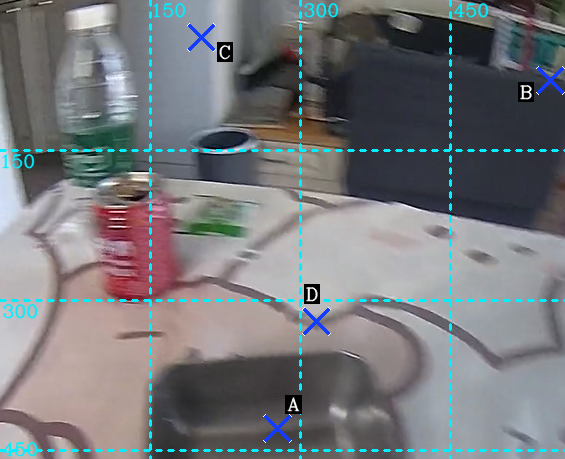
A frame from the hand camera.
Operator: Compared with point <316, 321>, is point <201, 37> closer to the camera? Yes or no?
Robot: No.
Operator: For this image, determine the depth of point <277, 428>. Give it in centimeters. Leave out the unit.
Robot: 33.4
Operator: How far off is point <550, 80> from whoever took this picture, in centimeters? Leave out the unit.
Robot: 85.0
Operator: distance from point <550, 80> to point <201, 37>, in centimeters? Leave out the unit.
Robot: 152.3
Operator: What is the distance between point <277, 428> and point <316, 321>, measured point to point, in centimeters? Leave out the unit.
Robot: 11.4
